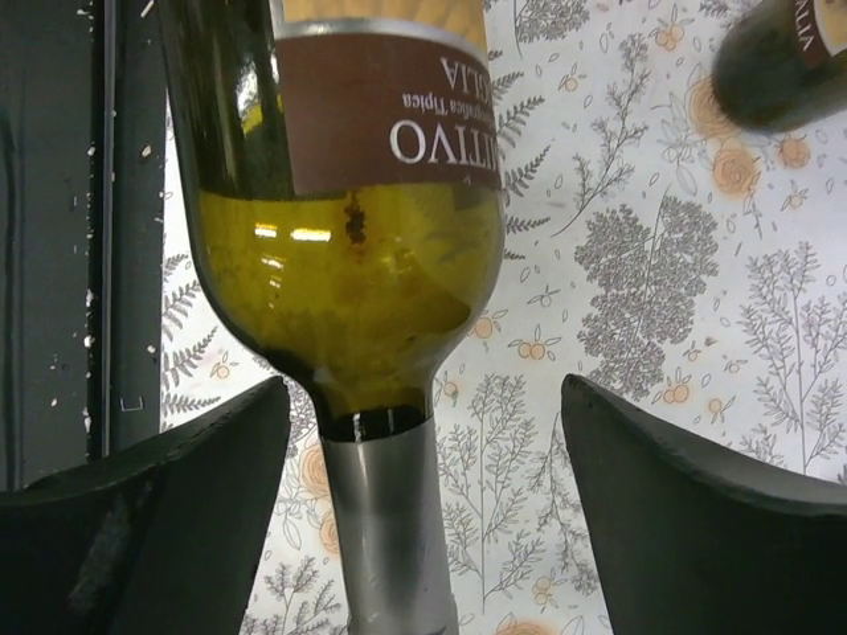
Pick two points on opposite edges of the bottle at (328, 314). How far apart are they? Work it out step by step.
Physical size ≈ 5.9 cm
Endpoints: (226, 326), (487, 298)
Size in the image = √((487 − 226)² + (326 − 298)²) = 262 px
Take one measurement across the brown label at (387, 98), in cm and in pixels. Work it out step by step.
Physical size ≈ 2.6 cm
Endpoints: (386, 35), (390, 183)
Size in the image = √((390 − 386)² + (183 − 35)²) = 148 px
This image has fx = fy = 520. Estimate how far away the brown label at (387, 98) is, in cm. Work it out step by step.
Distance from the camera = focal length × physical size ÷ size in the image = 520 × 2.6 ÷ 148 = 9.1 cm
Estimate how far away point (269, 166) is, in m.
0.095
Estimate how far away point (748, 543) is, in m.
0.063
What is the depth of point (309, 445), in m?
0.322
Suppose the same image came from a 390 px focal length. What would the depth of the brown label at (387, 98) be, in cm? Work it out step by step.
Distance from the camera = focal length × physical size ÷ size in the image = 390 × 2.6 ÷ 148 = 6.9 cm
